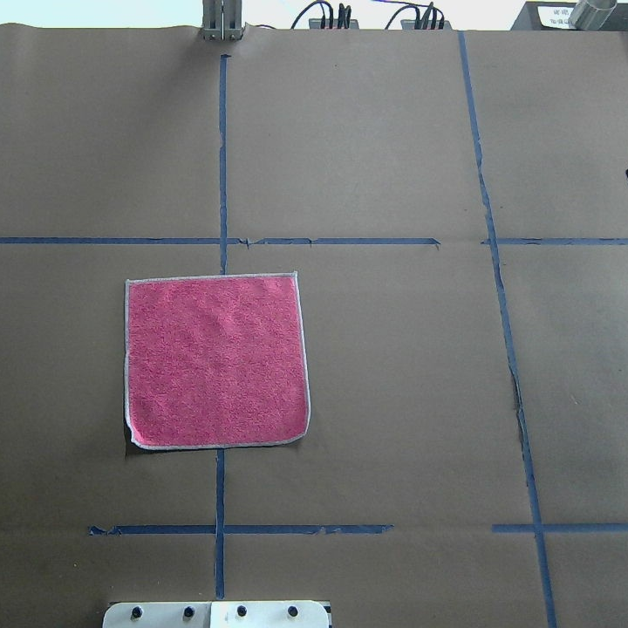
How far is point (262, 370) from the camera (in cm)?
82.4
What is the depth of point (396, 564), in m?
0.742
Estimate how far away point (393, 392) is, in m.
0.821
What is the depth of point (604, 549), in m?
0.755
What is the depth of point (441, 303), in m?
0.863
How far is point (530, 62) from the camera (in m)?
1.021
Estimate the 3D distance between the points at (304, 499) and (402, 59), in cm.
73.1
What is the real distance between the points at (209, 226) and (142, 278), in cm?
12.6
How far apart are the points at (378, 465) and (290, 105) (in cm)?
57.3
